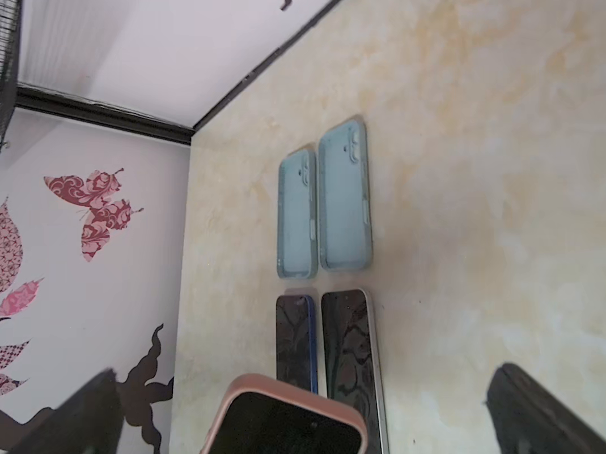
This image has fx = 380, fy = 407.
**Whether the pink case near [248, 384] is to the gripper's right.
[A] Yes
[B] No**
B

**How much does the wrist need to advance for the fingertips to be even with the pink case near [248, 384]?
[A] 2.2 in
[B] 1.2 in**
A

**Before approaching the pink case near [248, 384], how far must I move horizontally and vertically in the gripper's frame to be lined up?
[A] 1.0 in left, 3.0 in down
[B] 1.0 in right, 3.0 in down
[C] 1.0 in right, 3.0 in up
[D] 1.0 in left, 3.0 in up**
A

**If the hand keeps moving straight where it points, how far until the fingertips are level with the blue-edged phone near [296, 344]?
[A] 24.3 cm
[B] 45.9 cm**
A

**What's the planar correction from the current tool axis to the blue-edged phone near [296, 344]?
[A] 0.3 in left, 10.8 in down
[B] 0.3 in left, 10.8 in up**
A

